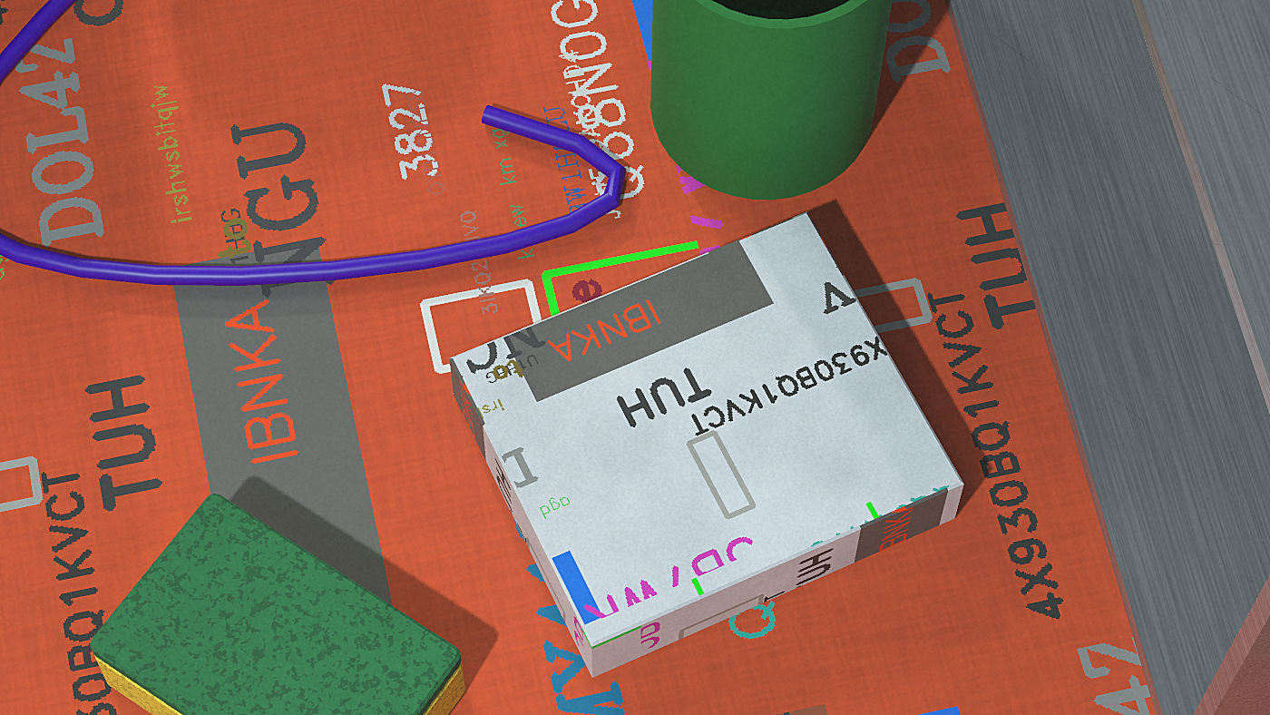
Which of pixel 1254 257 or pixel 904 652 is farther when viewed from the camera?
pixel 904 652

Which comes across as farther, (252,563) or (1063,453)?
(1063,453)

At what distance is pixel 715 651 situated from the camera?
78.0 cm

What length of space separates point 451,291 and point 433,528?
77 millimetres

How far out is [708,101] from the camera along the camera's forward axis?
2.650ft

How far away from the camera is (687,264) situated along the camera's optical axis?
0.808 meters

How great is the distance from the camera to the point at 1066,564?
31.23 inches

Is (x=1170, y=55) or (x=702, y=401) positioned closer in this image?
(x=1170, y=55)

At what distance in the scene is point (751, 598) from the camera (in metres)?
0.779

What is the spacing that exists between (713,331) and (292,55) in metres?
0.172

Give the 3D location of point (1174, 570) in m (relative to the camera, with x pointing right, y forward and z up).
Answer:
(0.152, 0.786, -0.060)

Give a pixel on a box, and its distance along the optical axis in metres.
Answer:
(703, 442), 0.782 metres

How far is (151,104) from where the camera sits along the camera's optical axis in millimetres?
861

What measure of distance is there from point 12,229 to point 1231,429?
1.207 ft

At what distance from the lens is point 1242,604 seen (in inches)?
30.74

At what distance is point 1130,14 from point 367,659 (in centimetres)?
32.0

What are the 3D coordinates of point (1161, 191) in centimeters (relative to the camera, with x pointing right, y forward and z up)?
(15.9, 84.2, 5.0)

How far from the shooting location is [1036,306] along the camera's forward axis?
830 mm
